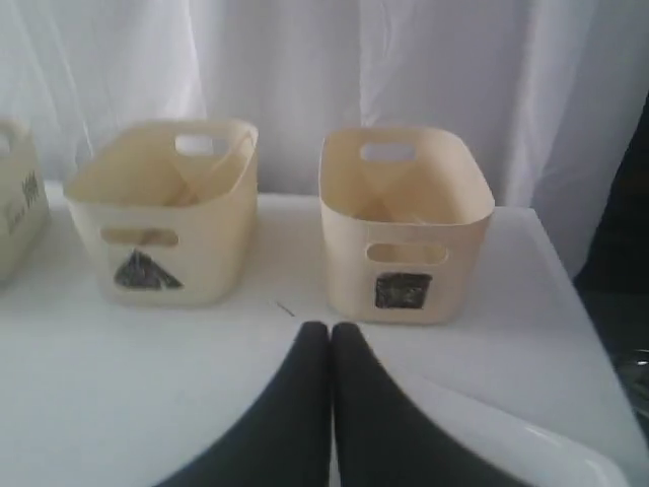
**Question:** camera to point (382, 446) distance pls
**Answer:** 6.7 cm

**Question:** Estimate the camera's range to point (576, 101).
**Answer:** 67.5 cm

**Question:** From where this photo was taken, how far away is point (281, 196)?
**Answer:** 77.7 cm

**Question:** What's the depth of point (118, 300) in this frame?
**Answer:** 55.1 cm

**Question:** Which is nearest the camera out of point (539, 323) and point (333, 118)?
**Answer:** point (539, 323)

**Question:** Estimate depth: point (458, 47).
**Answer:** 70.0 cm

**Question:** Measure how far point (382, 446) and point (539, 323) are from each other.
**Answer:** 54.6 cm

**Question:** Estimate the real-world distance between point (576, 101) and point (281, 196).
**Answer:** 43.4 cm

